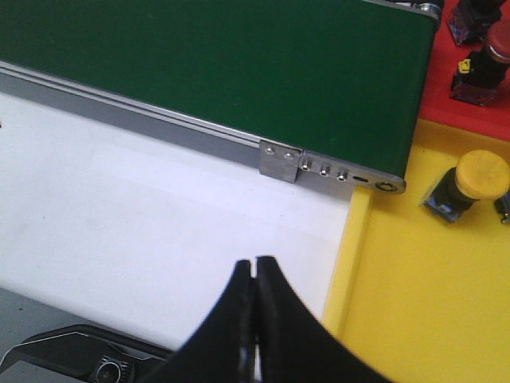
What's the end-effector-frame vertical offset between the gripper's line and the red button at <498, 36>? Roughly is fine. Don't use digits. Seven centimetres up.
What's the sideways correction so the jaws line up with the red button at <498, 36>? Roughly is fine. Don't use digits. Nineteen centimetres right.
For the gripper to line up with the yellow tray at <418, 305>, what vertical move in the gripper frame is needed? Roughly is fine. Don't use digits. Fourteen centimetres down.
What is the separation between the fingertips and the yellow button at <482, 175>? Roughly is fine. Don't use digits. Twenty-three centimetres.
